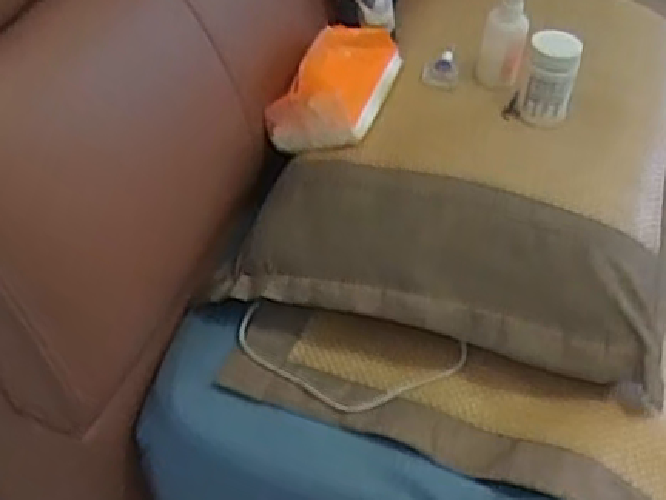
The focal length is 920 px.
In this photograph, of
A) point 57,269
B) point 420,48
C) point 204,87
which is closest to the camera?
point 57,269

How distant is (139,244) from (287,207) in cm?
14.9

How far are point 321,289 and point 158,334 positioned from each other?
161mm

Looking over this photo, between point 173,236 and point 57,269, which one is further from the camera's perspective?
point 173,236

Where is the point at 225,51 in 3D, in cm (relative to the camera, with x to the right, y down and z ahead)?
(-10.1, -18.8, 86.3)

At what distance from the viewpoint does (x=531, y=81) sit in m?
0.912

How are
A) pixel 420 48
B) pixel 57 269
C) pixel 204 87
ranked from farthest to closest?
pixel 420 48 > pixel 204 87 > pixel 57 269

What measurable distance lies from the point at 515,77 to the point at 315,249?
0.306 meters

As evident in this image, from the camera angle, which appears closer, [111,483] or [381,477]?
[381,477]

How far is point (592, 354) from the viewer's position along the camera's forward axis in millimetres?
796

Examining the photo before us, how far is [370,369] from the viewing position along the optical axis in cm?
86.2

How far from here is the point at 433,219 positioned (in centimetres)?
85.0

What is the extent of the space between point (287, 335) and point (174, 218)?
0.155 m

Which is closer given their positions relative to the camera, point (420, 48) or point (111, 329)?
point (111, 329)

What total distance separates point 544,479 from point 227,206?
1.283ft

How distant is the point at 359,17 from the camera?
101.6 cm

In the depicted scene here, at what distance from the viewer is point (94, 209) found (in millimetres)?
815

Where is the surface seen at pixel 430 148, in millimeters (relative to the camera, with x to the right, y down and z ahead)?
(100, -103, 931)

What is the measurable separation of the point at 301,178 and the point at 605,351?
0.329 m

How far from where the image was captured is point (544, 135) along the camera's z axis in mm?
955

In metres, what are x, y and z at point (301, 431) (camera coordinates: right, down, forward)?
(-0.028, 0.159, 0.815)

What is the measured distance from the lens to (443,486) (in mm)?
784

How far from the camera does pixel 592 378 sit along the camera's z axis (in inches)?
32.17
